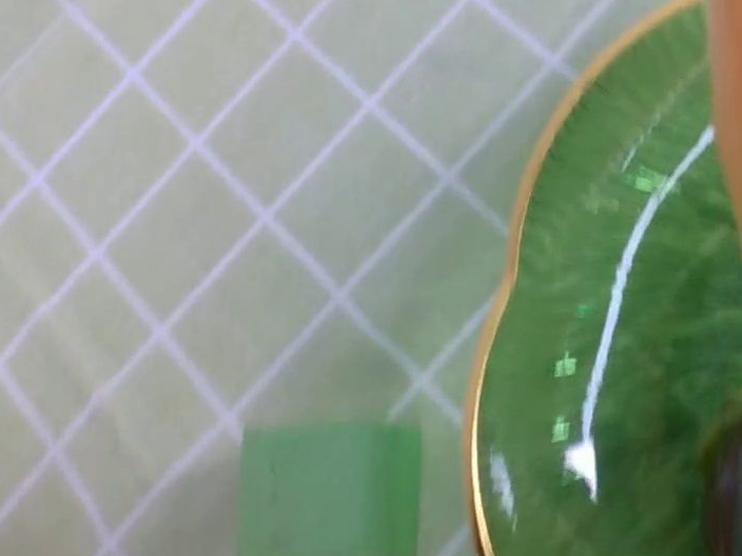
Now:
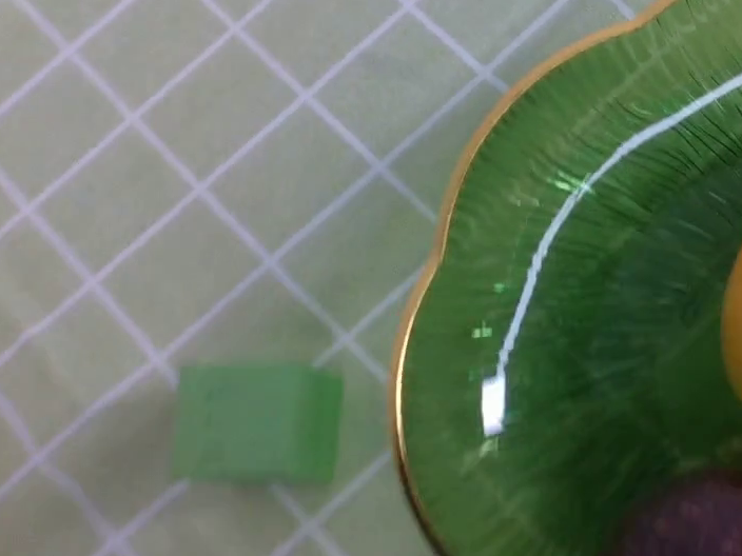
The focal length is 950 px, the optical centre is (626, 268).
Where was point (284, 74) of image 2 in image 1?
[347, 80]
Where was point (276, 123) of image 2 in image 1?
[339, 137]
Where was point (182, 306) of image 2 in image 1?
[254, 344]
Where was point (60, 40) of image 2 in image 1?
[124, 63]
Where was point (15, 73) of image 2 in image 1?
[80, 105]
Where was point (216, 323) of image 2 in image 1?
[288, 361]
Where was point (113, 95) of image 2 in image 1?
[175, 120]
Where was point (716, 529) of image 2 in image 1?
out of view
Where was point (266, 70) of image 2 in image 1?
[326, 79]
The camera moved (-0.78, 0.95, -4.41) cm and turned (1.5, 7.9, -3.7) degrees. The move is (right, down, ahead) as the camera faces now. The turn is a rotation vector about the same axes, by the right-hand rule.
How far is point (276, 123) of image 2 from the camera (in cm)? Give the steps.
In image 1: (339, 137)
Lens distortion: small
Without the rotation = (339, 137) rotated by (-1.5, -7.9, 3.7) degrees = (199, 133)
Shift in x = 199 - 276 = -77 px
Pixels from centre = 199 - 626 = -427 px
Depth = (focal length * move right - pixels from centre * move ahead) / shift = (950 * (-0.78) - (-427) * (-4.41)) / (-77) = (-741 - 1883.07) / (-77) = -2624.07 / (-77) = 34.1 cm
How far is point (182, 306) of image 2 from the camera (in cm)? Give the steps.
In image 1: (254, 344)
Lens distortion: small
Without the rotation = (254, 344) rotated by (-1.5, -7.9, 3.7) degrees = (87, 345)
Shift in x = 87 - 182 = -95 px
Pixels from centre = 87 - 626 = -539 px
Depth = (focal length * move right - pixels from centre * move ahead) / shift = (950 * (-0.78) - (-539) * (-4.41)) / (-95) = (-741 - 2376.99) / (-95) = -3117.99 / (-95) = 32.8 cm
